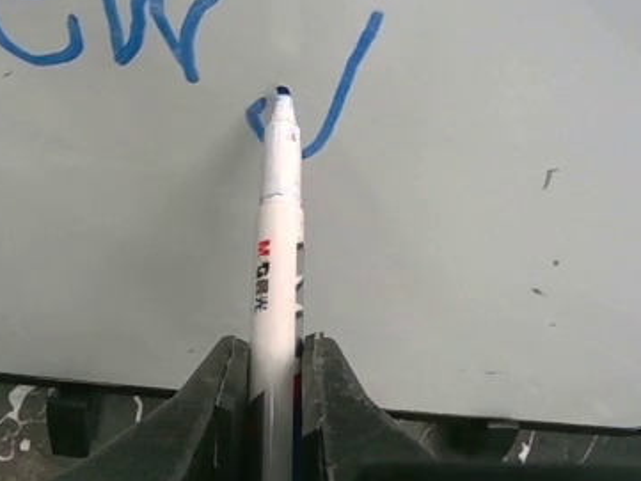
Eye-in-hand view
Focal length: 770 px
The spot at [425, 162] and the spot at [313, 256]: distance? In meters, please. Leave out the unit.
0.046
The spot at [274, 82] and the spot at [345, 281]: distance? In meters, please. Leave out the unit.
0.075
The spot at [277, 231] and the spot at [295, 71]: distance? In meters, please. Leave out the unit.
0.044
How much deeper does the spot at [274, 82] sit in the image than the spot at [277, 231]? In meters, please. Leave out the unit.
0.027
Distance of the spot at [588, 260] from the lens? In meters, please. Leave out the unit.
0.224
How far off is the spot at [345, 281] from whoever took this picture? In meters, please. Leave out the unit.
0.231
